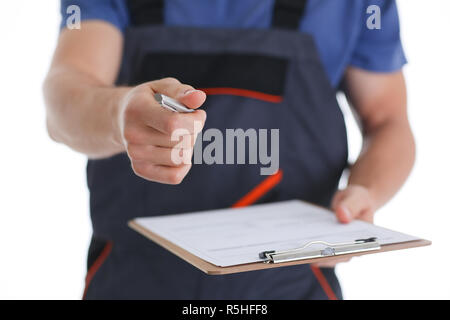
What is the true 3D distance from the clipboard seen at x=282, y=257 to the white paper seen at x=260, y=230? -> 13 centimeters
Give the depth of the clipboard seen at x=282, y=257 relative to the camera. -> 83 centimeters
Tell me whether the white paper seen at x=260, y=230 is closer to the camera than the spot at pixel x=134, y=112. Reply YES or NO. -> NO
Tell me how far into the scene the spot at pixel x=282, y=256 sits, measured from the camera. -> 83 centimeters
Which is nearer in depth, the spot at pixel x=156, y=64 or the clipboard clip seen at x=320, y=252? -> the clipboard clip seen at x=320, y=252
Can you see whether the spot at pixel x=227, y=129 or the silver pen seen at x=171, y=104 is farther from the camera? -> the spot at pixel x=227, y=129
